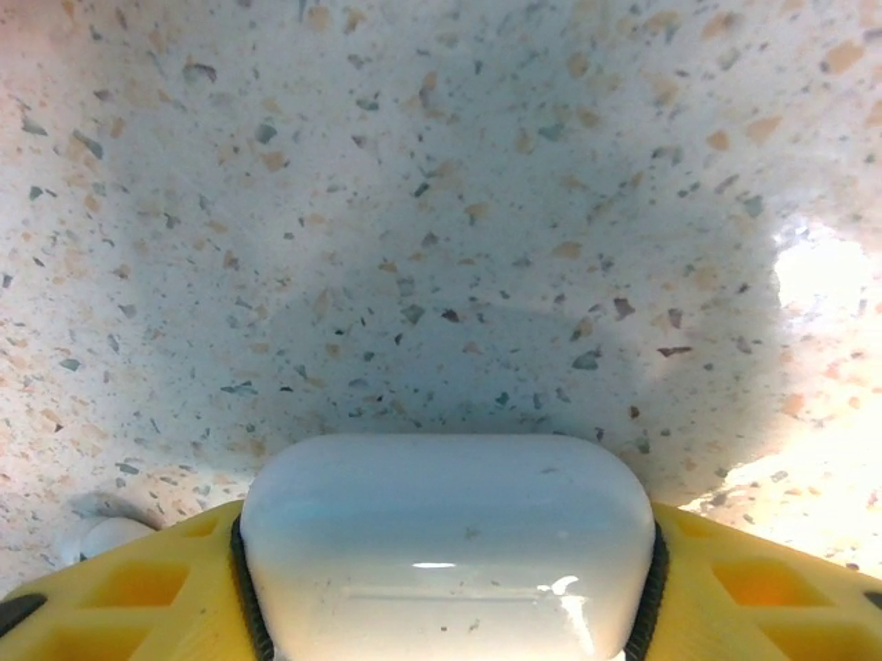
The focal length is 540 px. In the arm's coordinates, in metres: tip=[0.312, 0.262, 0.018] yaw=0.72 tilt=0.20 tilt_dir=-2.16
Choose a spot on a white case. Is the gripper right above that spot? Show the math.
White case: pixel (448, 539)
Where the gripper would land: (450, 536)
Error right in the picture ≈ 0.003 m
Error up in the picture ≈ 0.017 m
Picture right, in the arm's axes = (cos(yaw), sin(yaw)) = (cos(0.72), sin(0.72)) = (0.752, 0.659)
Picture up, in the arm's axes = (-sin(yaw), cos(yaw)) = (-0.659, 0.752)
Move = error right × picture right + error up × picture up = 0.003 × (0.752, 0.659) + 0.017 × (-0.659, 0.752) = (-0.009, 0.015) m
Goal = tip + move = (0.312, 0.262) + (-0.009, 0.015) = (0.303, 0.277) m
Distance to move = √((-0.009)² + 0.015²) = 0.017 m
Lined up (within 0.02 m)? 0.017 < 0.02, so yes
